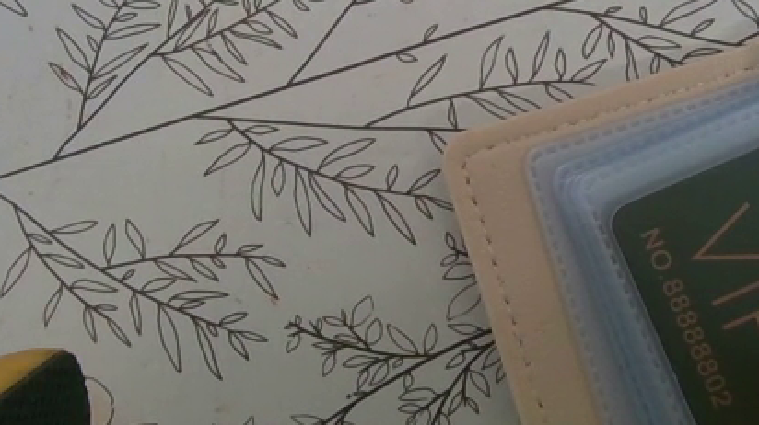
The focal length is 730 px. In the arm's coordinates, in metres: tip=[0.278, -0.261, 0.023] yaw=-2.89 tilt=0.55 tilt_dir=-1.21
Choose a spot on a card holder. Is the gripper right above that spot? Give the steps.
Card holder: pixel (518, 175)
Where the gripper would land: (440, 353)
Gap right in the picture ≈ 0.012 m
Gap up in the picture ≈ 0.027 m
Picture right, in the arm's axes = (cos(yaw), sin(yaw)) = (cos(-2.89), sin(-2.89)) = (-0.969, -0.249)
Picture up, in the arm's axes = (-sin(yaw), cos(yaw)) = (0.249, -0.969)
Move = gap right × picture right + gap up × picture up = 0.012 × (-0.969, -0.249) + 0.027 × (0.249, -0.969) = (-0.005, -0.029) m
Target = tip + move = (0.278, -0.261) + (-0.005, -0.029) = (0.273, -0.290) m
Distance to move = √((-0.005)² + (-0.029)²) = 0.029 m
Lined up (within 0.02 m)? 0.029 ≥ 0.02, so no
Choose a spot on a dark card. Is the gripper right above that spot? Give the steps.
Dark card: pixel (723, 254)
Where the gripper would land: (440, 353)
Gap right in the picture ≈ 0.039 m
Gap up in the picture ≈ 0.016 m
Picture right, in the arm's axes = (cos(yaw), sin(yaw)) = (cos(-2.89), sin(-2.89)) = (-0.969, -0.249)
Picture up, in the arm's axes = (-sin(yaw), cos(yaw)) = (0.249, -0.969)
Move = gap right × picture right + gap up × picture up = 0.039 × (-0.969, -0.249) + 0.016 × (0.249, -0.969) = (-0.034, -0.025) m
Target = tip + move = (0.278, -0.261) + (-0.034, -0.025) = (0.244, -0.286) m
Distance to move = √((-0.034)² + (-0.025)²) = 0.042 m
Lined up (within 0.02 m)? 0.042 ≥ 0.02, so no
